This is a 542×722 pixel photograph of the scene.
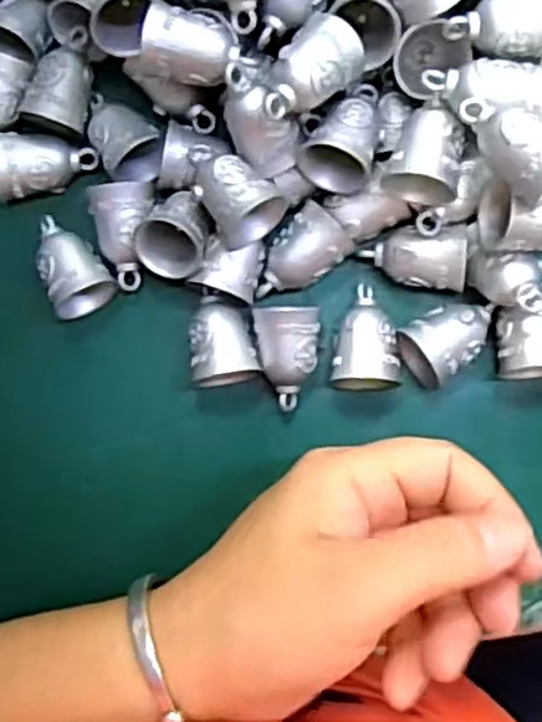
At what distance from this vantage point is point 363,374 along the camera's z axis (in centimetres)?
28.5

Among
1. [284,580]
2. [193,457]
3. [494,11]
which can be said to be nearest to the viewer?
[284,580]

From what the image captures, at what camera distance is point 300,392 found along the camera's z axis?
0.980 ft

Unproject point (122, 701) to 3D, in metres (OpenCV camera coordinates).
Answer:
(-0.042, 0.095, 0.228)

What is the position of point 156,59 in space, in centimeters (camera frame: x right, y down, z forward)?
(-3.7, -9.7, 25.8)

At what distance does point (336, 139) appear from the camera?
263 mm

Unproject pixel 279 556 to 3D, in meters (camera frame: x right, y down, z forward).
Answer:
(0.002, 0.054, 0.226)

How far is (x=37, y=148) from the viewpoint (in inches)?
11.23

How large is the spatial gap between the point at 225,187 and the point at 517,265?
0.326 ft

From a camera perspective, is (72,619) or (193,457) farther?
(193,457)

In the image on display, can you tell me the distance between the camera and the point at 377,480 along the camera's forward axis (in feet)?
0.797

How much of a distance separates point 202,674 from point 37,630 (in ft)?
0.179

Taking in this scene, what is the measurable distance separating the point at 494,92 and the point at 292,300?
0.097 metres

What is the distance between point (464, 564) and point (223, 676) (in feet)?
0.237

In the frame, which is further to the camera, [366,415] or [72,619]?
[366,415]

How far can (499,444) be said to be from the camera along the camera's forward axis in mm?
300

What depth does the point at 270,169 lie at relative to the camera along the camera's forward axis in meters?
0.276

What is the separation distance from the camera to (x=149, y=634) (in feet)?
0.759

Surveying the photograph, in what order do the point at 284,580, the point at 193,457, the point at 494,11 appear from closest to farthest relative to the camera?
the point at 284,580 → the point at 494,11 → the point at 193,457

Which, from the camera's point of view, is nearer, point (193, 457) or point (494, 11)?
point (494, 11)

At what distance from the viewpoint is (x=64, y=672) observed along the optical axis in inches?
9.08

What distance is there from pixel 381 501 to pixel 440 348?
0.063m

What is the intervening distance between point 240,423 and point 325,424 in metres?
0.031
